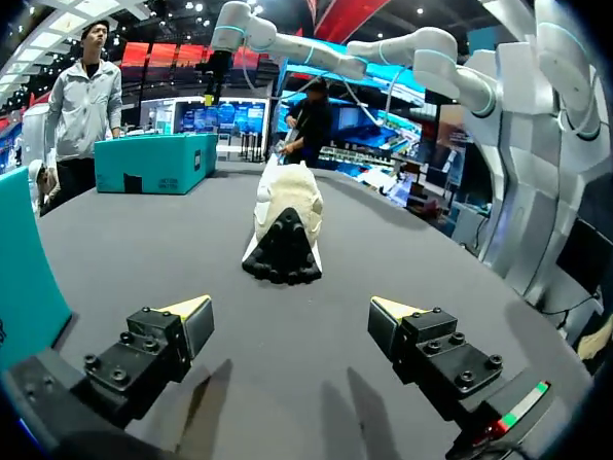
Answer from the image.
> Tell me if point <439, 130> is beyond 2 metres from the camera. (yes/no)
Yes
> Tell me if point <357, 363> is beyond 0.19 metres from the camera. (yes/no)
No
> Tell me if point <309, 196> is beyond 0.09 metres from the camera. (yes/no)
Yes
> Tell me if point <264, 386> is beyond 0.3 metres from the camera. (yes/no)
No
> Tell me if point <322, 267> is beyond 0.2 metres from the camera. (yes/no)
Yes
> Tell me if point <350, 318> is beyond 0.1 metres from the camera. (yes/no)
Yes
